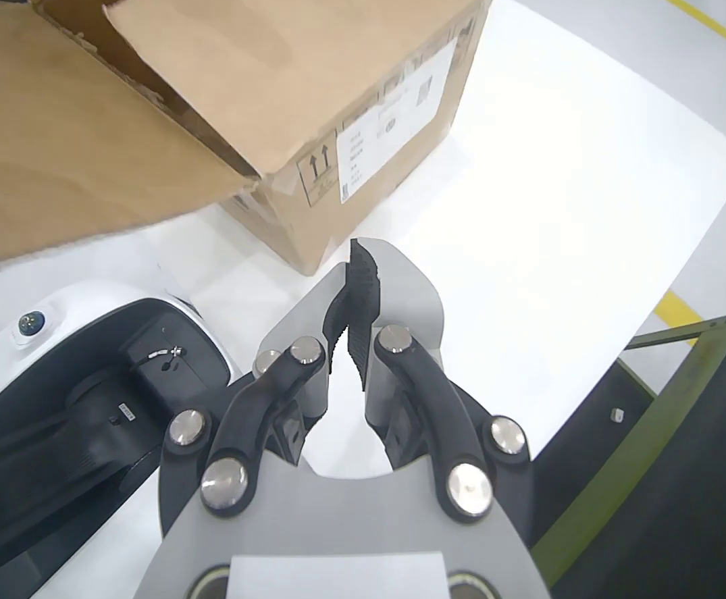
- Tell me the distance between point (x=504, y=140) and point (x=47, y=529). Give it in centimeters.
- ~92.2 cm
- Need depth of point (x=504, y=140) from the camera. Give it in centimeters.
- ~34.7 cm
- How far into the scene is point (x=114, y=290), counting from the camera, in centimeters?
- ~61.7 cm
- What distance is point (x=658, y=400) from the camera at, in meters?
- ~0.491 m
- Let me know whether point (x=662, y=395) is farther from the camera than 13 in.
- Yes
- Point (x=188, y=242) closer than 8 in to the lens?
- No
